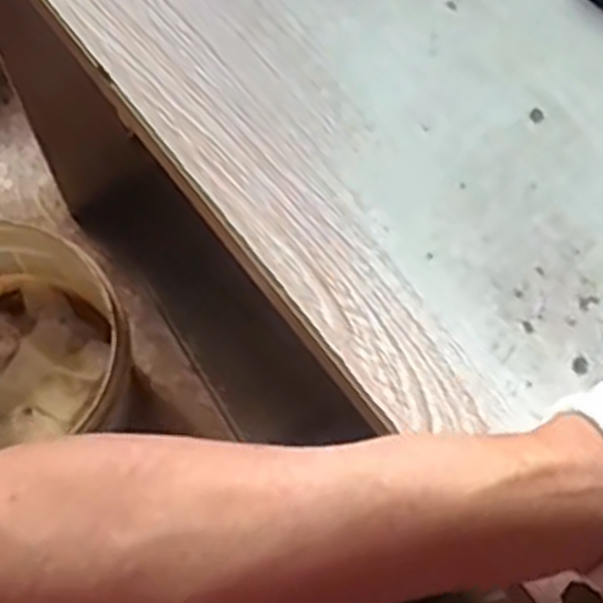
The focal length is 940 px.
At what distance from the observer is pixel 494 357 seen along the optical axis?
382mm

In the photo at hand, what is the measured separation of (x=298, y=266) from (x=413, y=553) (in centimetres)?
13.4

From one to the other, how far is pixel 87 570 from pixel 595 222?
250mm

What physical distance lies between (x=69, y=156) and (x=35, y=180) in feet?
0.60

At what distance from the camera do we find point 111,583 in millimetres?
300

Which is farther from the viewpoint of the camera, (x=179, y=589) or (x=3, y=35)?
(x=3, y=35)

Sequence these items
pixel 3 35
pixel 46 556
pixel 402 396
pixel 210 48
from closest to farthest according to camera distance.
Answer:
pixel 46 556 → pixel 402 396 → pixel 210 48 → pixel 3 35

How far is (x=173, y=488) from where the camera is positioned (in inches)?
12.13

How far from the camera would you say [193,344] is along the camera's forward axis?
117.3 centimetres

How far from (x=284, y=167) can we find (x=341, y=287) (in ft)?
0.19

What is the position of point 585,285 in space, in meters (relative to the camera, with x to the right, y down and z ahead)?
(0.117, -0.006, 0.394)

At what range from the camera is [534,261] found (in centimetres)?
39.5

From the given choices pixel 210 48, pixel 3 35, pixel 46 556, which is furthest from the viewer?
pixel 3 35

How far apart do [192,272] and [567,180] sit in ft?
2.60

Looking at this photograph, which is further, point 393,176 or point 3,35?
point 3,35

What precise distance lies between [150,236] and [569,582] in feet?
2.81

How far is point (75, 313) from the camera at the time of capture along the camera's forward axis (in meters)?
1.11

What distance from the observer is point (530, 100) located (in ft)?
1.38

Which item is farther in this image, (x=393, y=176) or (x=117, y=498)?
(x=393, y=176)

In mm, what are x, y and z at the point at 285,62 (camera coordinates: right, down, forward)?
(-7, -107, 421)

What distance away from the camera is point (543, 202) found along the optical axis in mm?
404

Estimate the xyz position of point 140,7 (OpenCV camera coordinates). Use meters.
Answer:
(-0.073, -0.133, 0.424)

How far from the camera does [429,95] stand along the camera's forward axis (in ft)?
1.37
